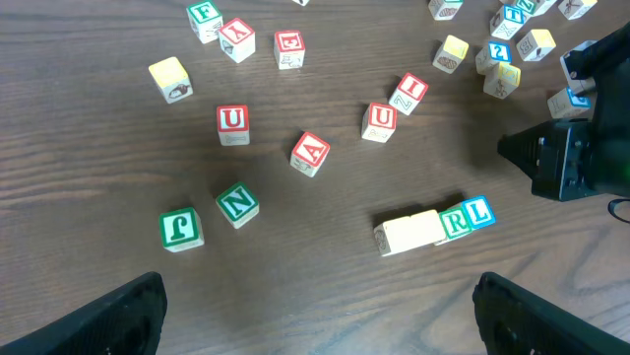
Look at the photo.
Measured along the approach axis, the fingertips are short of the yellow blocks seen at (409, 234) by 179 millimetres.
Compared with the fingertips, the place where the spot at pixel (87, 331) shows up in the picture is lower.
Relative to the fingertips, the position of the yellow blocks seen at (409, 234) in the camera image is higher.
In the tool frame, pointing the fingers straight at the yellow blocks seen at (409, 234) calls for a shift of 88 millimetres right and 109 millimetres down.
